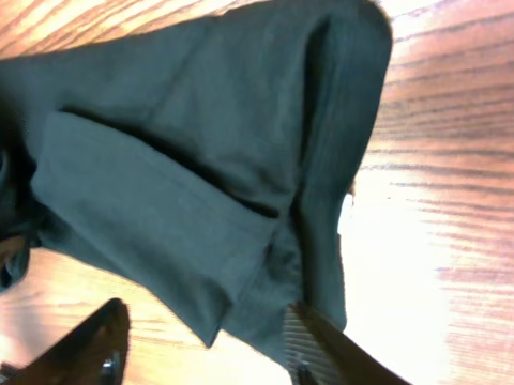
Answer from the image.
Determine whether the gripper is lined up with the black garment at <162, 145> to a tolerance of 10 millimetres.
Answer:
no
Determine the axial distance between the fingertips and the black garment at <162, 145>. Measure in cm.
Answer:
12.9
